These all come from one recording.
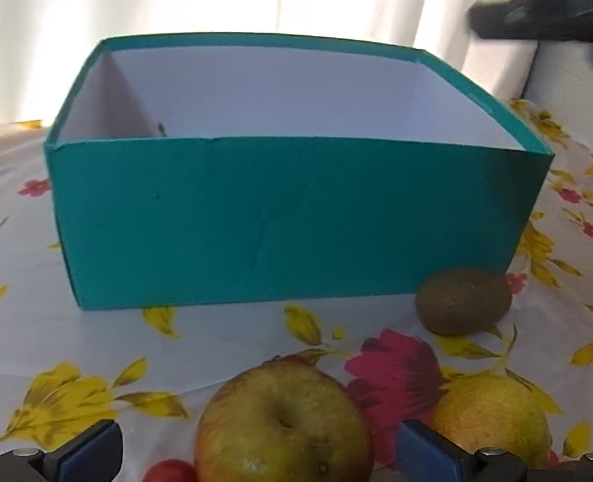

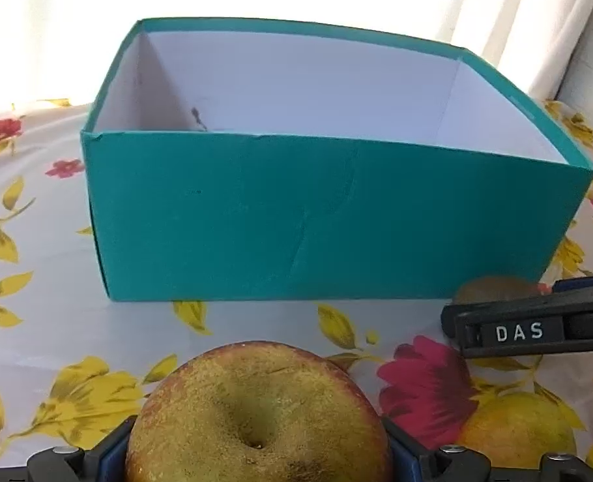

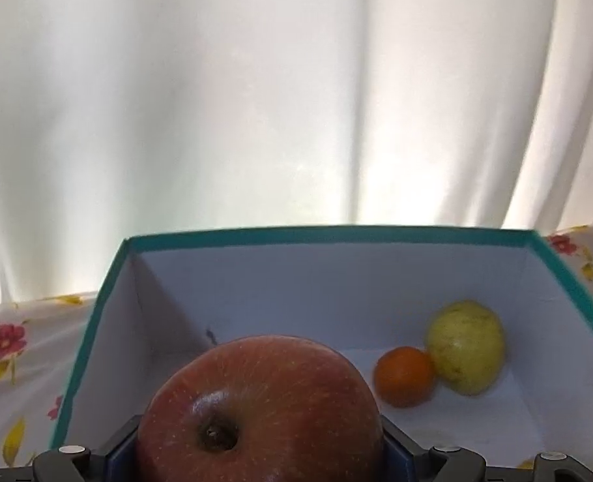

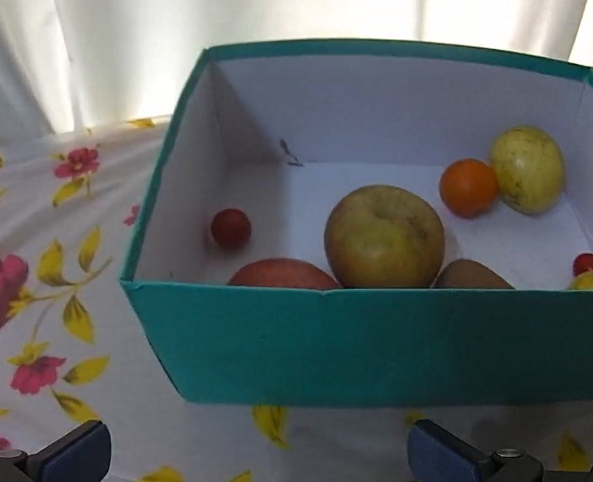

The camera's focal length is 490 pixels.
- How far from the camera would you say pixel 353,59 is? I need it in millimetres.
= 316
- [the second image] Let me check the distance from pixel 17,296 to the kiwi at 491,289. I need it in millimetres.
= 283
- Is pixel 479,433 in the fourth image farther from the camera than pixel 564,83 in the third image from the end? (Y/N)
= N
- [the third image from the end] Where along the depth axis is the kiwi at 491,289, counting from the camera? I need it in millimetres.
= 273
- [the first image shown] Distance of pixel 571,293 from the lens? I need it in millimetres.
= 340
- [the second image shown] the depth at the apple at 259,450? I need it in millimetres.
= 95
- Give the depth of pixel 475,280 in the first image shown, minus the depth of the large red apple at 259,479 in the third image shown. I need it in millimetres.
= 186
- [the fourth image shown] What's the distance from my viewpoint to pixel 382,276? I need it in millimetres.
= 257
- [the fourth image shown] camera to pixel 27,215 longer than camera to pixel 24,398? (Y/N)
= Y
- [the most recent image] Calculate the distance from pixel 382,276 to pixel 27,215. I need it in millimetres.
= 291
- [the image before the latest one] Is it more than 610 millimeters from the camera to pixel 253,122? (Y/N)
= N
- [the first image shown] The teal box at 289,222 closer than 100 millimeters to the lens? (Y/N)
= N
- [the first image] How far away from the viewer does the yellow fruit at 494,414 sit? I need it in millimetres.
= 185
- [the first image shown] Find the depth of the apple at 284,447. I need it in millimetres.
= 156
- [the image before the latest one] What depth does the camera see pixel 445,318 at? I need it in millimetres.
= 322
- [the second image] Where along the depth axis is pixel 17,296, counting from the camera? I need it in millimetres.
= 258
